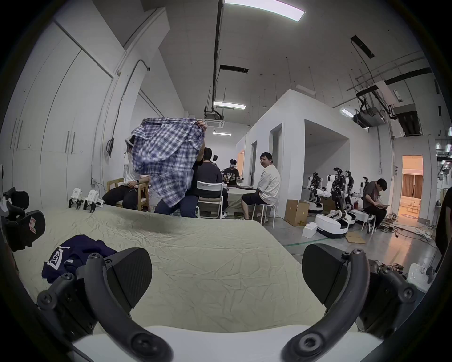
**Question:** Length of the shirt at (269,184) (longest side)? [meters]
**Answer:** 0.63 m

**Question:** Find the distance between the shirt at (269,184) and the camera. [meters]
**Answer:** 2.01 m

